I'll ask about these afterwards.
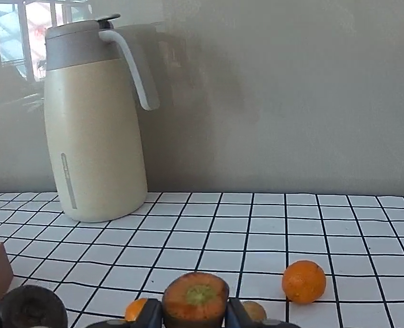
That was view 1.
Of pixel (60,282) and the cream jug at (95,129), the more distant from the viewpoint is the cream jug at (95,129).
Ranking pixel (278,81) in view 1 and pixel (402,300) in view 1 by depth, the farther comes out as pixel (278,81) in view 1.
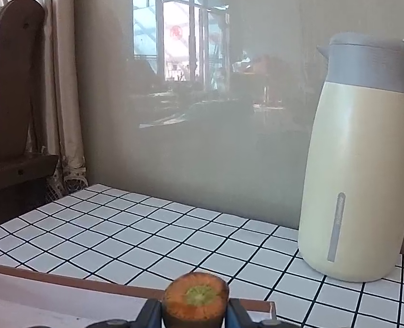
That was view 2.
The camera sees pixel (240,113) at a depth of 55.3 cm.
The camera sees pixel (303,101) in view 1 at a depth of 50.6 cm.
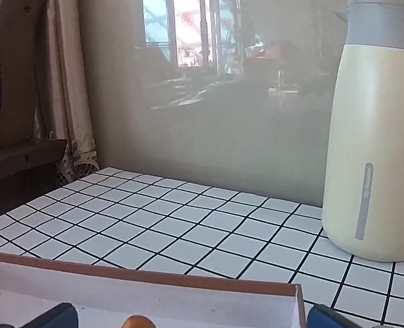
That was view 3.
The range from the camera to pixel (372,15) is 28.9 cm.
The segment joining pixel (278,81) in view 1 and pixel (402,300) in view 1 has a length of 34.3 cm.
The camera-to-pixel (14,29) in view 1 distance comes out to 55.8 cm.
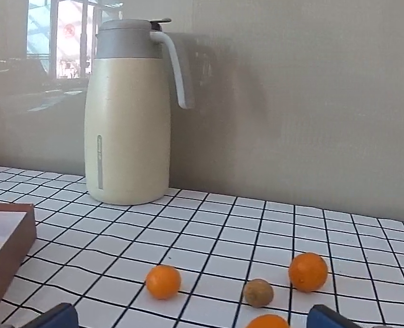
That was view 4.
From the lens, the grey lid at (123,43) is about 47.1 cm away.
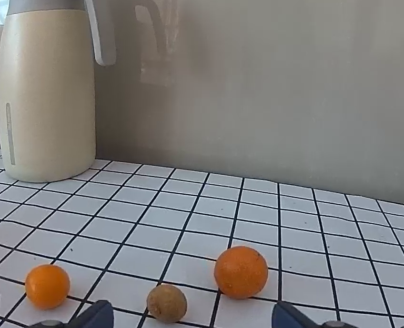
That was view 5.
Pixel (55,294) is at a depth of 21.6 cm.
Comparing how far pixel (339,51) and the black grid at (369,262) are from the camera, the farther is pixel (339,51).
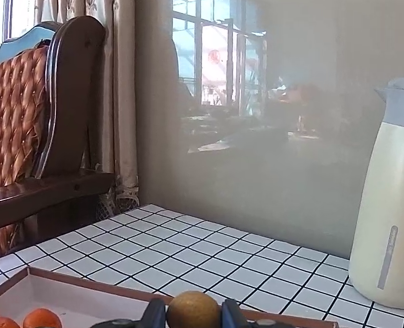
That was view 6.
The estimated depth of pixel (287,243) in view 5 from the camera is 33.4 cm.
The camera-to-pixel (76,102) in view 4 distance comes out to 65.7 cm.
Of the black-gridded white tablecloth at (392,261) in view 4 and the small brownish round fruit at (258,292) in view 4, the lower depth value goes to the small brownish round fruit.
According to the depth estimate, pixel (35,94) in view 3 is 64.5 cm from the camera.
